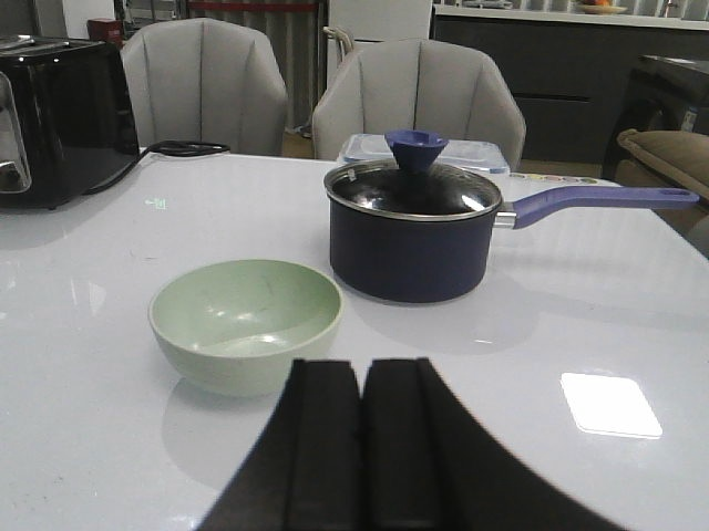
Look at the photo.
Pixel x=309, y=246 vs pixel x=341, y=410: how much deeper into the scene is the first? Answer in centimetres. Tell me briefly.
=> Something like 52.3 centimetres.
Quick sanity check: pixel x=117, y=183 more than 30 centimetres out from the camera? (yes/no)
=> Yes
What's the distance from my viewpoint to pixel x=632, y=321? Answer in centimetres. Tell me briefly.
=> Somewhere near 50.3 centimetres.
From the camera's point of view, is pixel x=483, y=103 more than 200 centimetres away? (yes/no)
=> No
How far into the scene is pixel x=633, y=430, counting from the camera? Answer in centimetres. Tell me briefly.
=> About 37.3 centimetres.
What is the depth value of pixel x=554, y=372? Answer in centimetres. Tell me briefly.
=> Approximately 42.7 centimetres.
